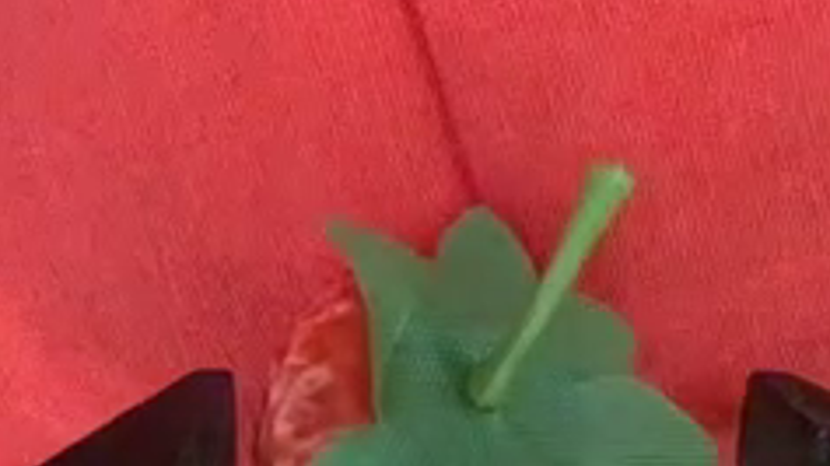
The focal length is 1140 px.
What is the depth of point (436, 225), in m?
0.109
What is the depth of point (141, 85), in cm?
10.9
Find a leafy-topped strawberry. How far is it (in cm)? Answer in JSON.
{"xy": [467, 425], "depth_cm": 9.4}
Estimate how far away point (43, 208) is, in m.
0.112
